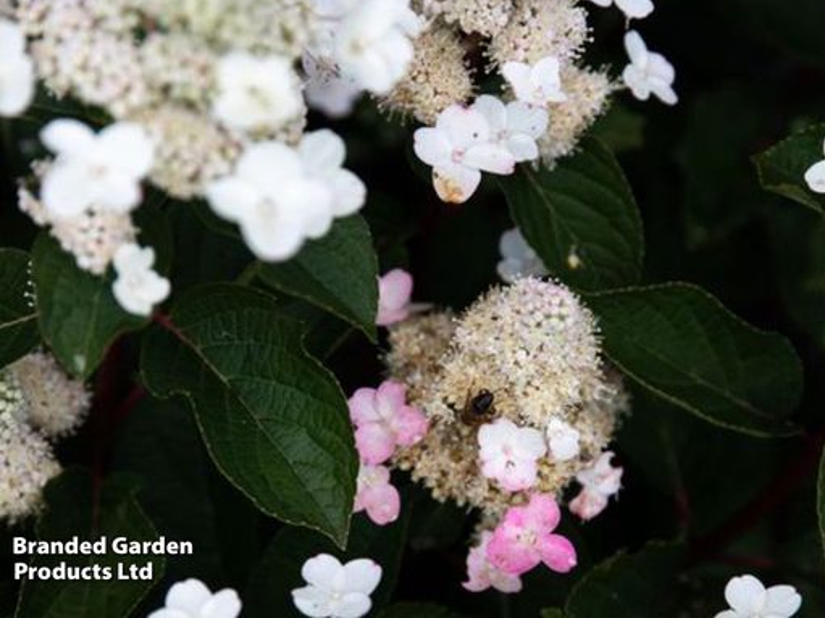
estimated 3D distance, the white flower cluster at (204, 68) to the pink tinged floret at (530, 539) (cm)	22
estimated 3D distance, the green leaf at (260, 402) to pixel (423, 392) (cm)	6
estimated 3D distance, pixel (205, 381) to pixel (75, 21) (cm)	15
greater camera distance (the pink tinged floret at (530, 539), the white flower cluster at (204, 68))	pink tinged floret
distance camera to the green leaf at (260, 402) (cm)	77
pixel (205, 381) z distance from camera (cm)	78
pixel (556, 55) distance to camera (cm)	79
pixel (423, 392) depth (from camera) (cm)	81
